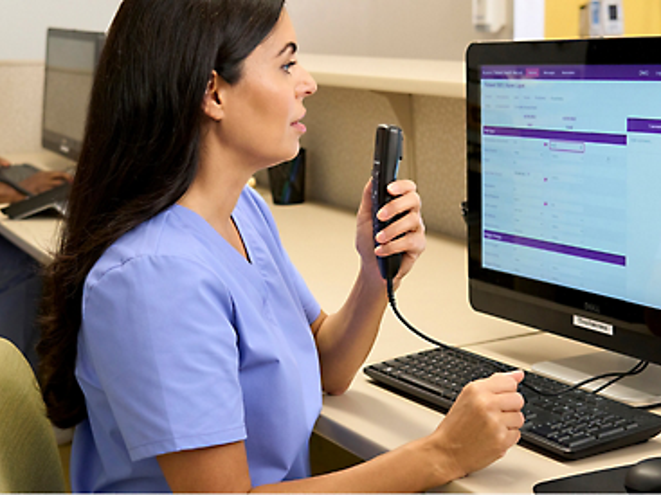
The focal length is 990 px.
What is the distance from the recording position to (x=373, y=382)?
3.69ft

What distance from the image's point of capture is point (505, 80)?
113 centimetres

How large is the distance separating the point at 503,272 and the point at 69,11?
3067 mm

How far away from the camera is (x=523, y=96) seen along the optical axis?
1.11 meters

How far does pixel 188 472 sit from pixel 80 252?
0.23 metres

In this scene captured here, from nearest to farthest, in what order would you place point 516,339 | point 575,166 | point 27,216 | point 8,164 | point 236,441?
1. point 236,441
2. point 575,166
3. point 516,339
4. point 27,216
5. point 8,164

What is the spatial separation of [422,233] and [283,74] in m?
0.24

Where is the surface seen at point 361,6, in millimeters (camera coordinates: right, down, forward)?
(146, -1150, 4706)

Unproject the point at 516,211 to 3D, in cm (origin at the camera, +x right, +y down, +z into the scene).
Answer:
(22, -4, 115)

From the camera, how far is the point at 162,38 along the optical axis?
91cm

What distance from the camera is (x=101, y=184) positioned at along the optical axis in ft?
3.07

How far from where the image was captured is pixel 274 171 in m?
2.39

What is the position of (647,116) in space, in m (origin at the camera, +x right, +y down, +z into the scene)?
(0.31, -0.13, 0.97)

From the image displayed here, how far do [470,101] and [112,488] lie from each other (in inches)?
23.8

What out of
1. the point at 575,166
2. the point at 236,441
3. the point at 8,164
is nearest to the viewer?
the point at 236,441

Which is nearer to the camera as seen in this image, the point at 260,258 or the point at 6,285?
the point at 260,258

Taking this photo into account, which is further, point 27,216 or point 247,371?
point 27,216

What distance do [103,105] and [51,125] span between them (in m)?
2.28

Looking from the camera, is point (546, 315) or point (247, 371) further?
point (546, 315)

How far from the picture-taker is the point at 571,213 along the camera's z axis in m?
1.07

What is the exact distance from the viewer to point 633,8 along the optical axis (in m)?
3.93

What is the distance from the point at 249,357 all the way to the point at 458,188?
1.04 m

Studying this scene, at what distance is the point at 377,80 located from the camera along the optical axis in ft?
5.63
